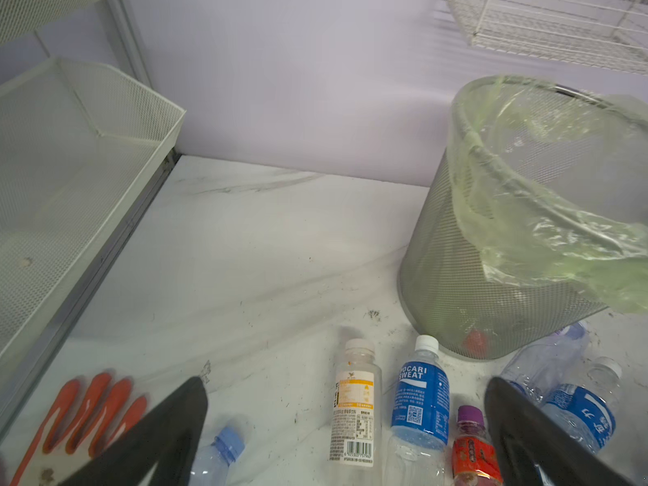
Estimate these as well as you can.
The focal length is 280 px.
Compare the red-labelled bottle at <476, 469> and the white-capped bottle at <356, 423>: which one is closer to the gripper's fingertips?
white-capped bottle
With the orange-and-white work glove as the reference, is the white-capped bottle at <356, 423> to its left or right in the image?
right
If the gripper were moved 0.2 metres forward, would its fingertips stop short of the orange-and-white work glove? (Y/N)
N
